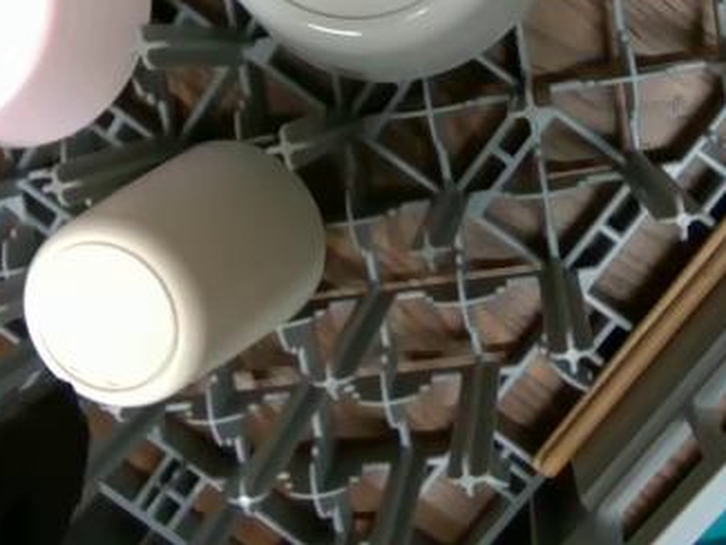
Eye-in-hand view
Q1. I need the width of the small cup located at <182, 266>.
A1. 6.0 centimeters.

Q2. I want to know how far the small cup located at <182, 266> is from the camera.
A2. 20.2 centimeters.

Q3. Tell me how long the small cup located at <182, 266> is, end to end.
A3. 10.3 centimeters.

